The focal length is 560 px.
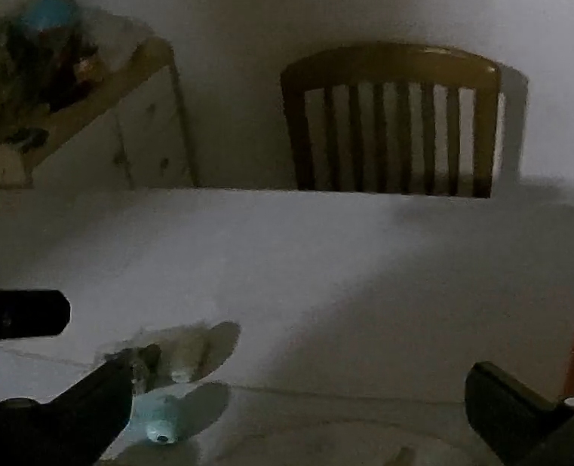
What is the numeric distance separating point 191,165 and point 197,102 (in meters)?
0.172

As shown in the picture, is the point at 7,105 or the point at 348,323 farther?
the point at 7,105

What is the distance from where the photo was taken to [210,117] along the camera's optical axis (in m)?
1.357

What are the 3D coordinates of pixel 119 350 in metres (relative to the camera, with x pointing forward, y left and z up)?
(0.469, 0.146, -0.102)

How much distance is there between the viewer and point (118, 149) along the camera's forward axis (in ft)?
3.507

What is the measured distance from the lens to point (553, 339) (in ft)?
1.351

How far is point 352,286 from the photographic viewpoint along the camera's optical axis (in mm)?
506

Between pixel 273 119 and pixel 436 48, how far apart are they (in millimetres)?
434

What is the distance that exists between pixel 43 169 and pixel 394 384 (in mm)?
673

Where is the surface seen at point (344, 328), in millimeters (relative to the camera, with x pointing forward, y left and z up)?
(460, -47, -79)

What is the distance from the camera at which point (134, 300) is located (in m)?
0.527

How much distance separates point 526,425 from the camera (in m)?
0.095

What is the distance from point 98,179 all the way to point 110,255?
17.65 inches

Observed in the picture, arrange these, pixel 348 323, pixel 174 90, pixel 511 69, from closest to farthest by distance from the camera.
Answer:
pixel 348 323 → pixel 511 69 → pixel 174 90

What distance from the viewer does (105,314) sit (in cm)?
51.2

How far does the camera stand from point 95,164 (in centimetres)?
98.8

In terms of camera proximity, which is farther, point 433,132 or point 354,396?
point 433,132

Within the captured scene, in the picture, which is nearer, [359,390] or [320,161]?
[359,390]

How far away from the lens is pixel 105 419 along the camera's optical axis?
0.338ft

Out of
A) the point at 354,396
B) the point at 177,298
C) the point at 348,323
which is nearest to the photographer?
the point at 354,396

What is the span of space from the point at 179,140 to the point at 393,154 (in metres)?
0.518

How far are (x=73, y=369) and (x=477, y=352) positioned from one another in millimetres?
335

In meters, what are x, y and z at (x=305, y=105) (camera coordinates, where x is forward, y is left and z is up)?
(1.174, -0.039, 0.271)
